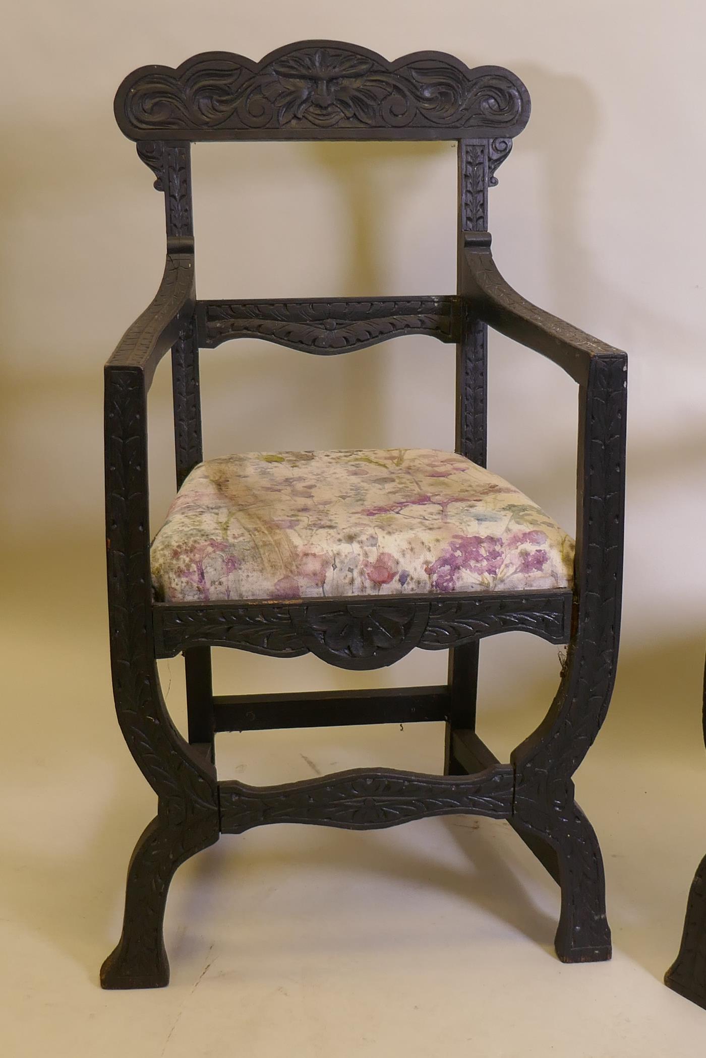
Q1. Give me the depth of the carved wooden chair at x=349, y=511.
A1. The carved wooden chair at x=349, y=511 lies at roughly 7.1 feet from the camera.

Q2. Determine whether the upholstered drop-in seat or the spot at x=225, y=867 is closer to the camera.
A2. Measured from the camera, the closer of the upholstered drop-in seat and the spot at x=225, y=867 is the upholstered drop-in seat.

Q3. Quick one: depth of the chair arm at x=525, y=314?
A3. The depth at the chair arm at x=525, y=314 is 7.4 feet.

